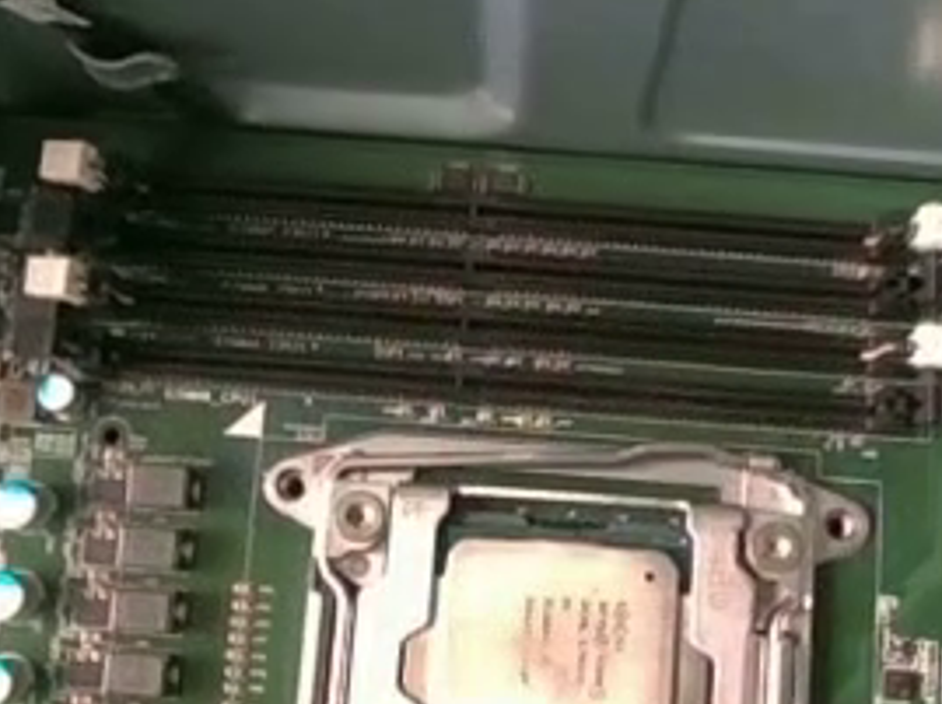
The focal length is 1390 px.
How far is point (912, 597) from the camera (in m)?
0.24
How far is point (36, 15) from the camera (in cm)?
21.1
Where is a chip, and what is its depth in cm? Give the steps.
Position in the image: (551, 656)
Edges: (428, 671), (669, 681)
Size in pixels = √((669 - 428)² + (681 - 671)²) = 241 px
Real size ≈ 3.9 cm
Depth = focal length × real size / size in pixels = 1390 × 3.9 / 241 = 22.5 cm
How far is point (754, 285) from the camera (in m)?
0.24
